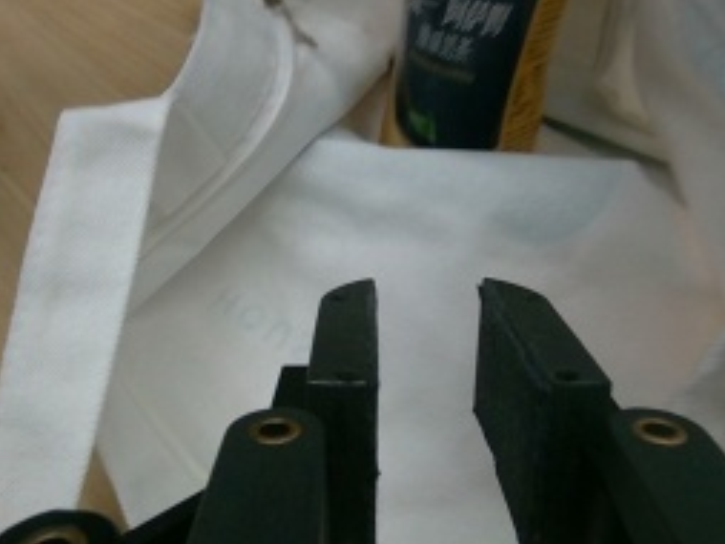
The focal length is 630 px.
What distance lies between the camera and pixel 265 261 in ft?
0.669

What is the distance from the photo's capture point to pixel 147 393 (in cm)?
18.2

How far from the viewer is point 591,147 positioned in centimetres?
26.7

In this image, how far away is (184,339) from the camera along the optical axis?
19.4cm

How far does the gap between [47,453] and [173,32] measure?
10.01 inches

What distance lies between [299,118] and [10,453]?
0.124 meters

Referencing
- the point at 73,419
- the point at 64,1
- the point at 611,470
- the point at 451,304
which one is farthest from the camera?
the point at 64,1

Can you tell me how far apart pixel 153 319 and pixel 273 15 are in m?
0.113

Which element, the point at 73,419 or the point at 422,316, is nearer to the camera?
the point at 73,419

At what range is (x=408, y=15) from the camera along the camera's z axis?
0.200 metres

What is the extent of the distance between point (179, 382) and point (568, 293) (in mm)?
118

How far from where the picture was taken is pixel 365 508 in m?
0.076

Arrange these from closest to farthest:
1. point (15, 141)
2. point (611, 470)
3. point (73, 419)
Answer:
point (611, 470), point (73, 419), point (15, 141)

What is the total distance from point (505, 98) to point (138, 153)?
11.6cm

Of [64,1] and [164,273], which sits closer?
[164,273]

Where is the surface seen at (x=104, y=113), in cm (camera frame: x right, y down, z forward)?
(-6.5, -4.0, 15.9)

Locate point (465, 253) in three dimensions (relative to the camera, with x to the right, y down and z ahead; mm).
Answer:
(30, -5, 180)

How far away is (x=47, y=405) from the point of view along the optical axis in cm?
14.3

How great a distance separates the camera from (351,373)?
76 mm

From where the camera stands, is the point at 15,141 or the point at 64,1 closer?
the point at 15,141

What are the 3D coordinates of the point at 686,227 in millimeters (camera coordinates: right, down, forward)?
(97, -13, 184)

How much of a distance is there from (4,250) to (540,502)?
0.213 meters

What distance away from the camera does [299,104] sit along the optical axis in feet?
0.658
